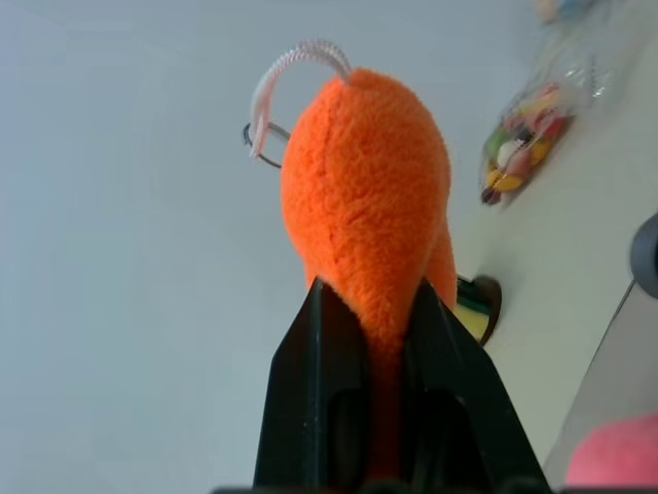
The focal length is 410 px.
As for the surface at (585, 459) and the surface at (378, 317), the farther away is the surface at (585, 459).
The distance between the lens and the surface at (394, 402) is 0.068 m.
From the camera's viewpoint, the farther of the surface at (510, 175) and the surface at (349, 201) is the surface at (510, 175).
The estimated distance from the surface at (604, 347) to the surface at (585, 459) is 0.113 m.
